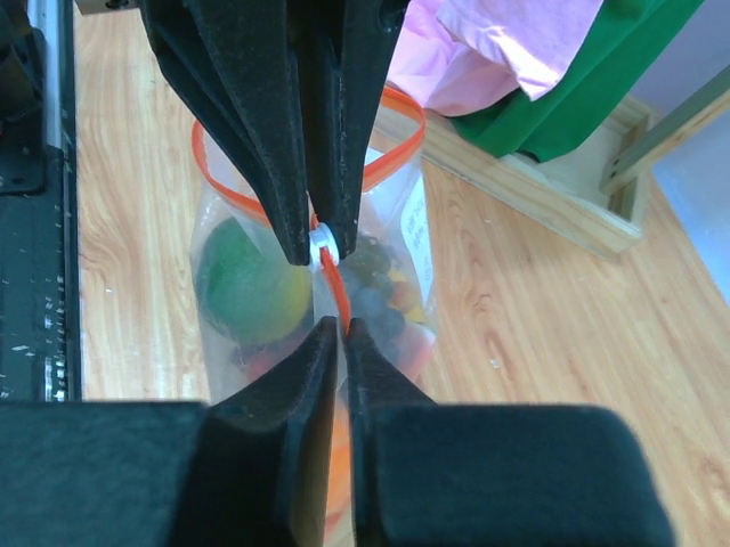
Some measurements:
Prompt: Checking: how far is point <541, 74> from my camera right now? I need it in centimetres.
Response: 28.7

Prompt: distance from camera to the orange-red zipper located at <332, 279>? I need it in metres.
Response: 0.144

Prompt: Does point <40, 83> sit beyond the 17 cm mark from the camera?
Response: Yes.

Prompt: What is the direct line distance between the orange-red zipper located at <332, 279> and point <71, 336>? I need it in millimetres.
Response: 303

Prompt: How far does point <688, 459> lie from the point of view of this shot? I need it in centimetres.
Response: 43.7

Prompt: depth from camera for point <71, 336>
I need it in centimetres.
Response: 34.6

